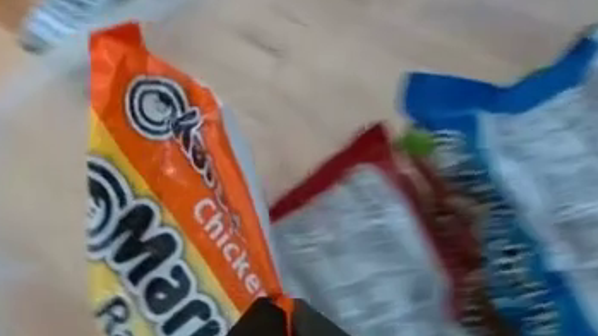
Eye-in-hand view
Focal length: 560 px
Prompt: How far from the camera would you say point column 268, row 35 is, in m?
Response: Approximately 0.317 meters.

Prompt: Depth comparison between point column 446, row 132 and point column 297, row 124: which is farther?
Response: Point column 297, row 124 is the farther one.

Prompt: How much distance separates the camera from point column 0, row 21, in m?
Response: Its depth is about 0.376 meters.

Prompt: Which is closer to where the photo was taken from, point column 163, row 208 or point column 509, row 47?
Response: The nearer one is point column 163, row 208.

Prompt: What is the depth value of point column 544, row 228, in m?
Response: Looks like 0.159 meters.

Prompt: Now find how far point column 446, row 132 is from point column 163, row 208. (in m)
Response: ~0.093 meters

